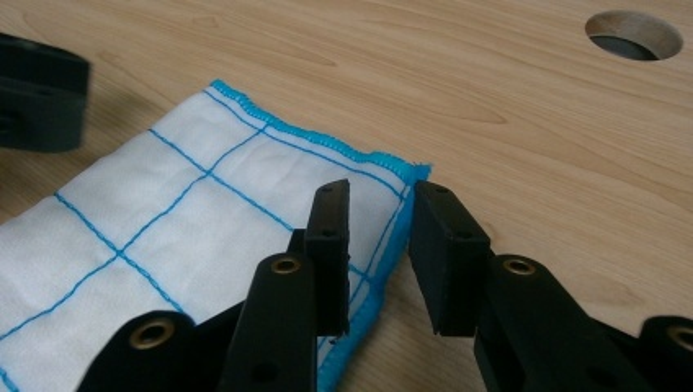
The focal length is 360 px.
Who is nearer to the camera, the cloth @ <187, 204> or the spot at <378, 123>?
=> the cloth @ <187, 204>
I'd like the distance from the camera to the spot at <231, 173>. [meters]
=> about 0.153 meters
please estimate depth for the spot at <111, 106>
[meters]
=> about 0.195 meters
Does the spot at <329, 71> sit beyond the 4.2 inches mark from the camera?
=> yep
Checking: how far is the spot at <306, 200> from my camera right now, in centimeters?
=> about 13.6 centimeters
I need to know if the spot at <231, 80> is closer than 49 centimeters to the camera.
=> yep
